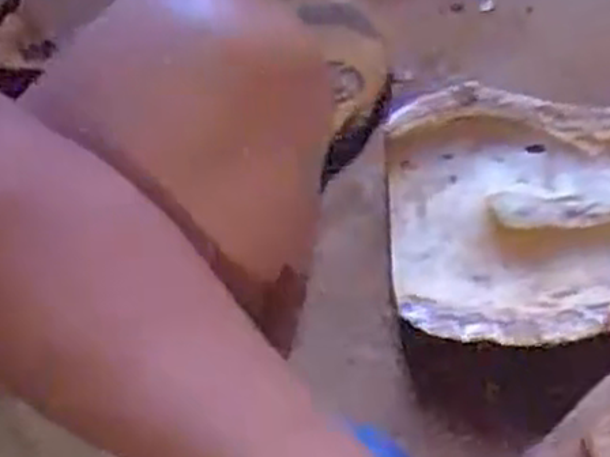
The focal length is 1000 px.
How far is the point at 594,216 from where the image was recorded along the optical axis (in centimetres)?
80.4

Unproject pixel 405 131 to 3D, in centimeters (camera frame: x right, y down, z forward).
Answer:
(8.7, -8.4, 85.8)

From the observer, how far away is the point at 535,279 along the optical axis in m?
0.792

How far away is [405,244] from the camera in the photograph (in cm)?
83.0

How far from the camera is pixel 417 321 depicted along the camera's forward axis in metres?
0.759

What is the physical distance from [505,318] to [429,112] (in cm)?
20.3

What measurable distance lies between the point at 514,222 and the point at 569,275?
62mm

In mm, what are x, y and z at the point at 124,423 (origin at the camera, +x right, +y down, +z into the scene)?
(-73, 80, 426)

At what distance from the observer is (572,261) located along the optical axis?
791 millimetres

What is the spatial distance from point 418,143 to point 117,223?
18.50 inches

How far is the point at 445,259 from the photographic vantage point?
815 mm

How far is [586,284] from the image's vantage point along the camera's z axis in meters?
0.781

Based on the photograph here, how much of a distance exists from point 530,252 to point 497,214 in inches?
1.61

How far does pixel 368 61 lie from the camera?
96.3 centimetres

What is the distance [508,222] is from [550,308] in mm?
78

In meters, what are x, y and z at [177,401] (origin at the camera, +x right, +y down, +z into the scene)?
(-0.052, 0.071, 0.425)
